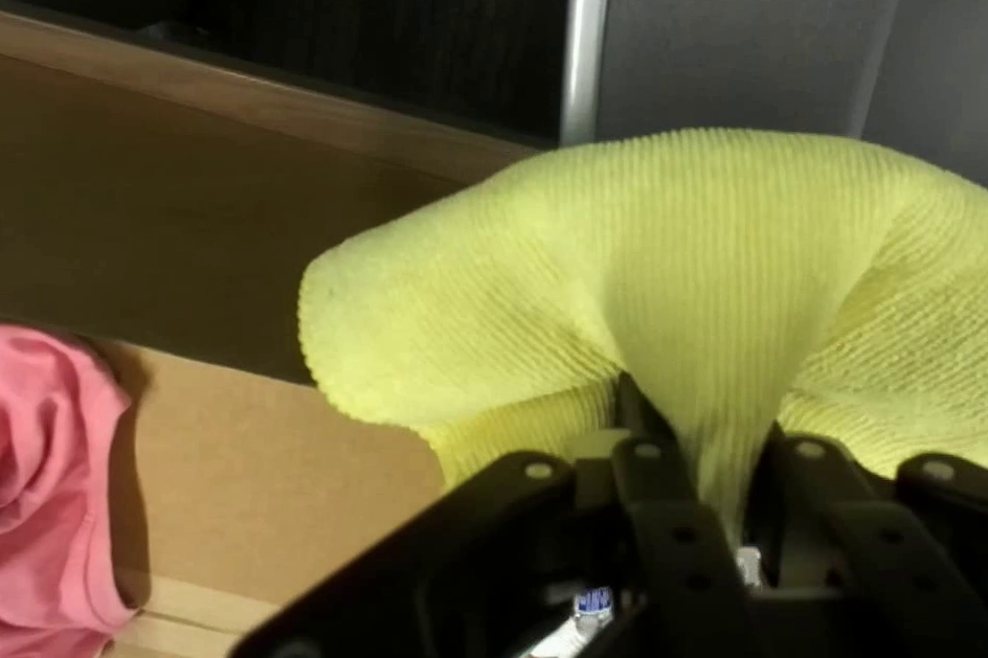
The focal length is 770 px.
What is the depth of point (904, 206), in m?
0.15
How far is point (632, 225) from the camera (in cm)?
15.5
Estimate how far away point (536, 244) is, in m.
0.16
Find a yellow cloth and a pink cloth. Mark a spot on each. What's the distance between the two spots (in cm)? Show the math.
Yellow cloth: at (815, 288), depth ≈ 14.9 cm
Pink cloth: at (1, 610), depth ≈ 34.7 cm
Gap across the image ≈ 32.9 cm
Depth gap = 34.7 - 14.9 = 19.8 cm
Straight-line distance = sqrt(gap across the image^2 + depth gap^2) = sqrt(32.9^2 + 19.8^2) = 38.4 cm
